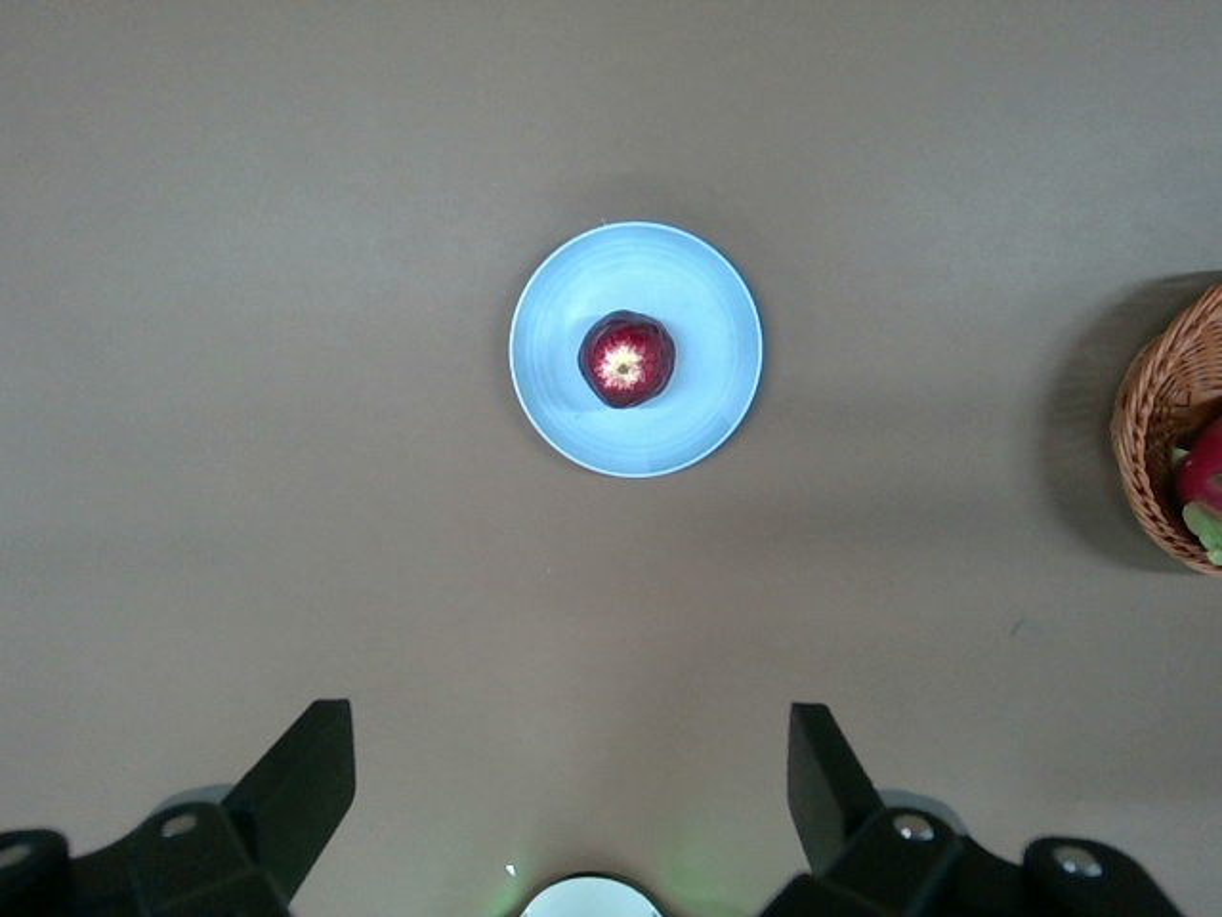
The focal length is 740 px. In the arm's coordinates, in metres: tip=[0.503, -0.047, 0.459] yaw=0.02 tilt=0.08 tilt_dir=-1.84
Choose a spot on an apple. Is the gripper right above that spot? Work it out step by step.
Apple: pixel (629, 360)
Where the gripper would land: (617, 451)
Error right in the picture ≈ 0.012 m
Error up in the picture ≈ 0.077 m
Picture right, in the arm's axes = (cos(yaw), sin(yaw)) = (cos(0.02), sin(0.02)) = (1.000, 0.020)
Picture up, in the arm's axes = (-sin(yaw), cos(yaw)) = (-0.020, 1.000)
Move = error right * picture right + error up * picture up = 0.012 * (1.000, 0.020) + 0.077 * (-0.020, 1.000) = (0.010, 0.077) m
Goal = tip + move = (0.503, -0.047) + (0.010, 0.077) = (0.513, 0.030) m
Distance to move = sqrt(0.010^2 + 0.077^2) = 0.078 m
Lined up (within 0.02 m)? 0.078 >= 0.02, so no
